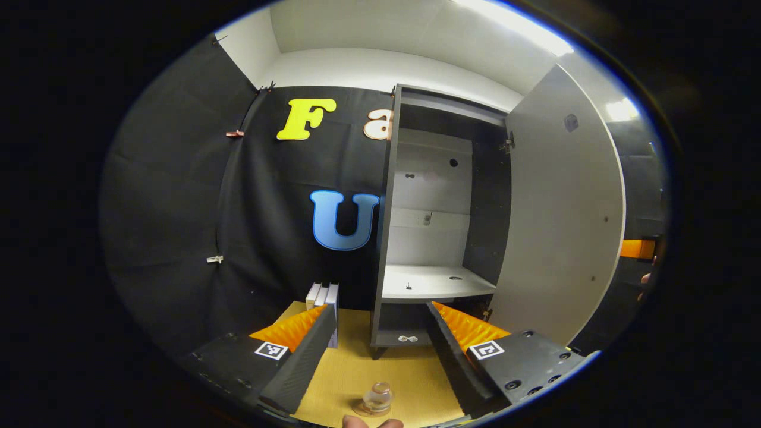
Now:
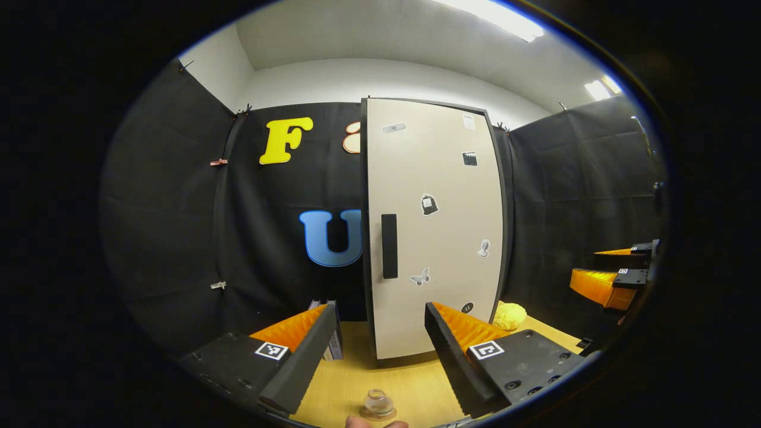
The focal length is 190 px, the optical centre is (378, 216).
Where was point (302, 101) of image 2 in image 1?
[328, 83]
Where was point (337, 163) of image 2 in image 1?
[355, 147]
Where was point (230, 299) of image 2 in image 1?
[225, 275]
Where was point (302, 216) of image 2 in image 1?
[313, 195]
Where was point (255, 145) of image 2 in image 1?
[275, 120]
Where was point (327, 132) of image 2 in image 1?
[349, 116]
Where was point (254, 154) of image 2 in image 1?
[272, 129]
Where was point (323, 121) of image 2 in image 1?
[346, 105]
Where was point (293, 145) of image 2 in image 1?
[314, 124]
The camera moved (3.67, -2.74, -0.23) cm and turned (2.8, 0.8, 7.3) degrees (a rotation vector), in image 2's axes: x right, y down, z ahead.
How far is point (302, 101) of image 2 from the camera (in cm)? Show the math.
In image 1: (328, 83)
Lens distortion: too large to triangulate
Depth by eye: about 89.1 cm
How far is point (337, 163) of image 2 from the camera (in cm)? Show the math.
In image 1: (355, 147)
Lens distortion: too large to triangulate
Depth by eye: about 90.4 cm
